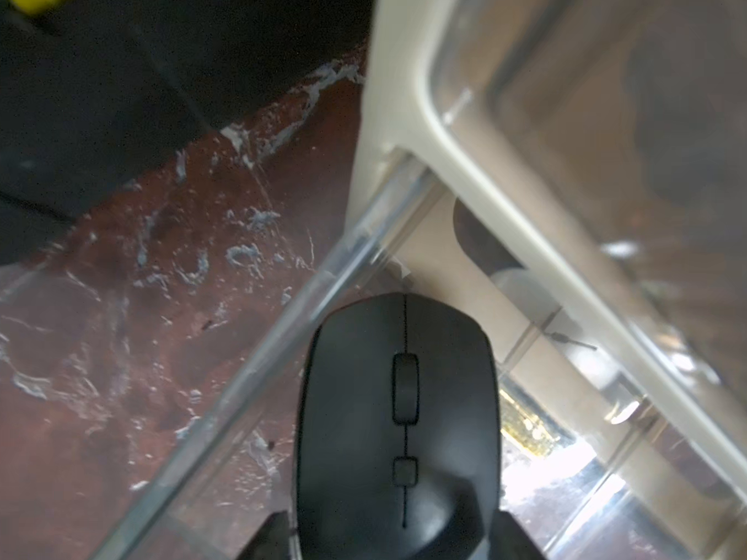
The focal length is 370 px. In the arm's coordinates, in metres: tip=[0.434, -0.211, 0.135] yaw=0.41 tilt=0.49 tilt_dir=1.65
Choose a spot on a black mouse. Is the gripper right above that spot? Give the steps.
Black mouse: pixel (398, 435)
Where the gripper would land: (389, 527)
Offset right in the picture ≈ 0.003 m
Offset up in the picture ≈ 0.022 m
Picture right, in the arm's axes = (cos(yaw), sin(yaw)) = (cos(0.41), sin(0.41)) = (0.917, 0.399)
Picture up, in the arm's axes = (-sin(yaw), cos(yaw)) = (-0.399, 0.917)
Move = offset right · picture right + offset up · picture up = 0.003 · (0.917, 0.399) + 0.022 · (-0.399, 0.917) = (-0.006, 0.021) m
Goal = tip + move = (0.434, -0.211) + (-0.006, 0.021) = (0.428, -0.190) m
Length of the move = √((-0.006)² + 0.021²) = 0.022 m
Lined up (within 0.02 m)? 0.022 ≥ 0.02, so no
